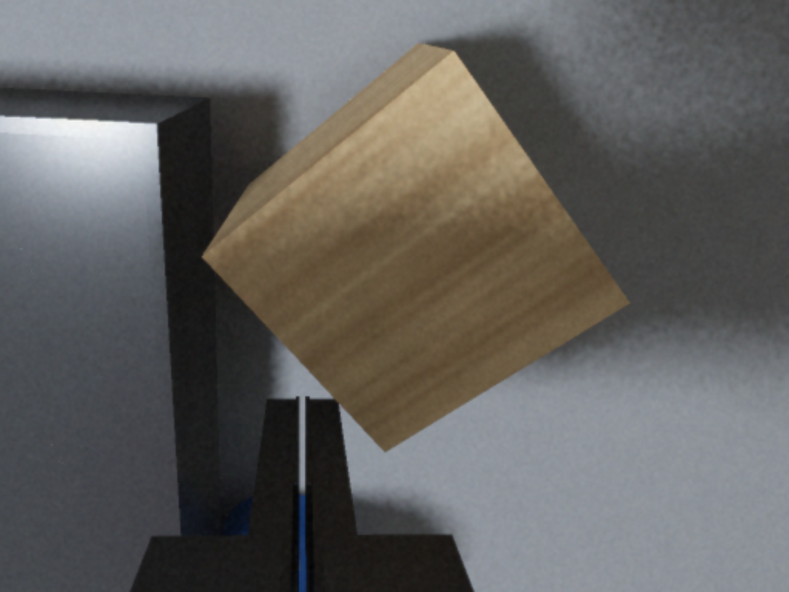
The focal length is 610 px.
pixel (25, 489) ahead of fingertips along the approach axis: 4 cm
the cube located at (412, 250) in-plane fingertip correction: right 2 cm, then up 4 cm
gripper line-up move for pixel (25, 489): left 8 cm, then down 3 cm
